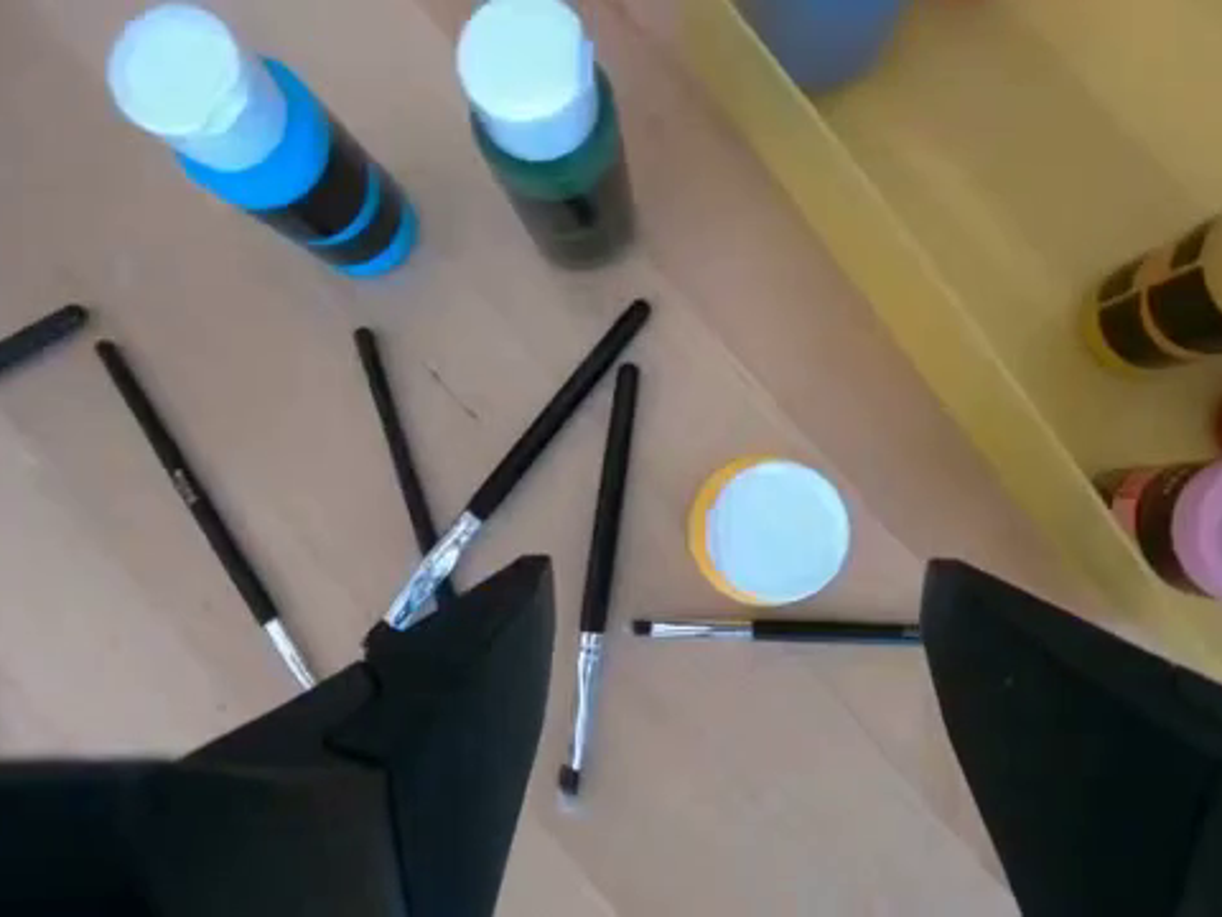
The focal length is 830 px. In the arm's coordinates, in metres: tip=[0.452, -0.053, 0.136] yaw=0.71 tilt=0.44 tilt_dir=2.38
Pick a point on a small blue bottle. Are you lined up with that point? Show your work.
Small blue bottle: pixel (220, 100)
Spot straight below the gripper: (738, 570)
Gap right in the image ~ -0.105 m
Gap up in the image ~ 0.093 m
Image right, in the arm's axes = (cos(yaw), sin(yaw)) = (cos(0.71), sin(0.71)) = (0.758, 0.652)
Image up, in the arm's axes = (-sin(yaw), cos(yaw)) = (-0.652, 0.758)
Move = gap right * image right + gap up * image up = -0.105 * (0.758, 0.652) + 0.093 * (-0.652, 0.758) = (-0.140, 0.002) m
Goal = tip + move = (0.452, -0.053) + (-0.140, 0.002) = (0.312, -0.051) m
Distance to move = sqrt((-0.140)**2 + 0.002**2) = 0.140 m
Lined up (within 0.02 m)? 0.140 >= 0.02, so no
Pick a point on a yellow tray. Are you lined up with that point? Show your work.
Yellow tray: pixel (1057, 126)
Spot straight below the gripper: (738, 570)
Gap right in the image ~ 0.105 m
Gap up in the image ~ 0.135 m
Image right, in the arm's axes = (cos(yaw), sin(yaw)) = (cos(0.71), sin(0.71)) = (0.758, 0.652)
Image up, in the arm's axes = (-sin(yaw), cos(yaw)) = (-0.652, 0.758)
Move = gap right * image right + gap up * image up = 0.105 * (0.758, 0.652) + 0.135 * (-0.652, 0.758) = (-0.008, 0.171) m
Goal = tip + move = (0.452, -0.053) + (-0.008, 0.171) = (0.444, 0.118) m
Distance to move = sqrt((-0.008)**2 + 0.171**2) = 0.171 m
Lined up (within 0.02 m)? 0.171 >= 0.02, so no
